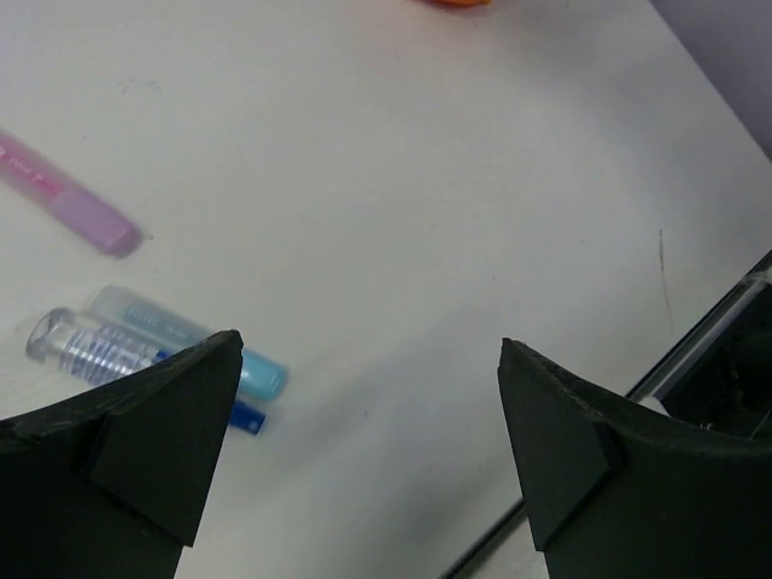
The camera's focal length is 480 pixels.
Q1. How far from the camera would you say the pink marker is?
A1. About 0.277 m.

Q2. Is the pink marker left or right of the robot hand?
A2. Left.

